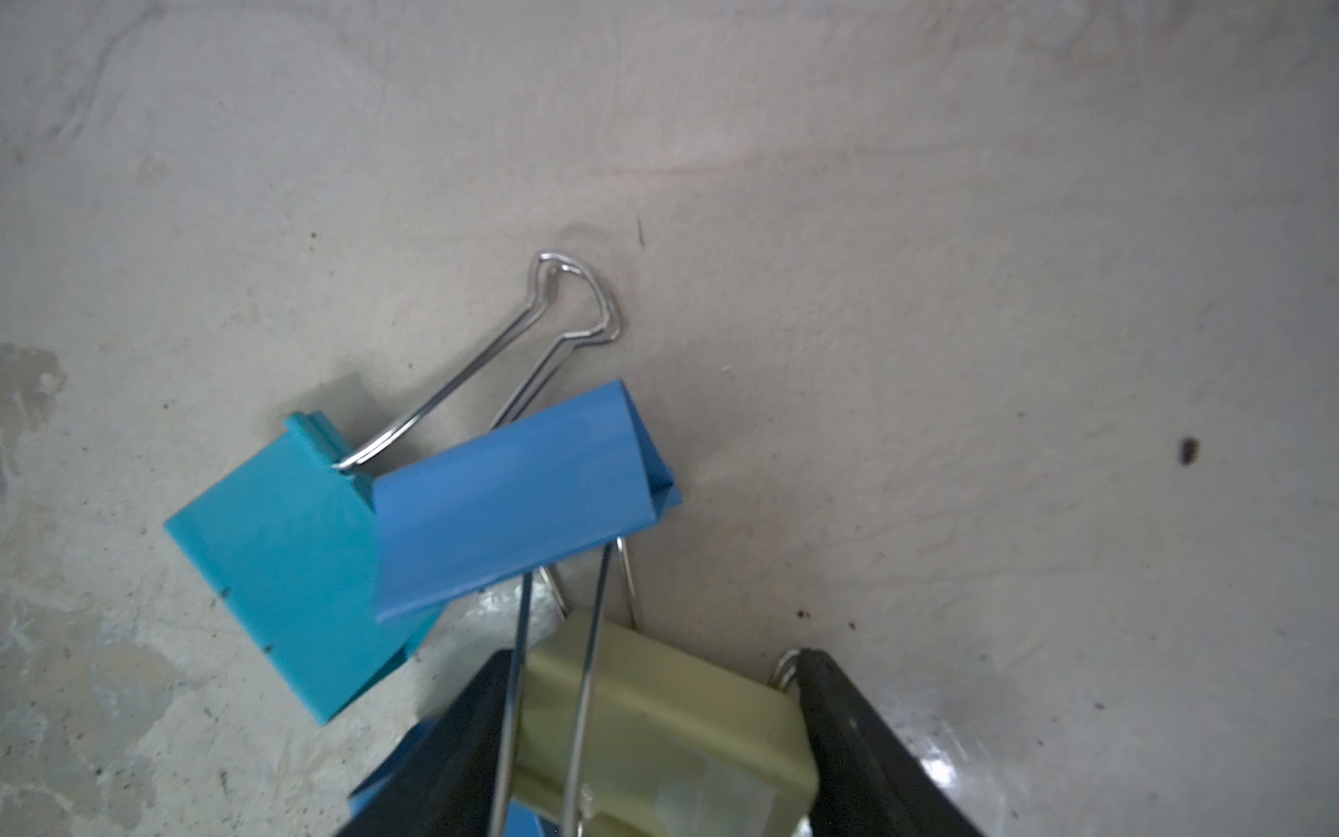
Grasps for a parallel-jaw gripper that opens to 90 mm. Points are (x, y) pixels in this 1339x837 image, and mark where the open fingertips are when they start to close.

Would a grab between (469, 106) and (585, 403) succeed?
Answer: No

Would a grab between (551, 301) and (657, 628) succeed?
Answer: Yes

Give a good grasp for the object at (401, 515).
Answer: [[512, 375], [584, 594]]

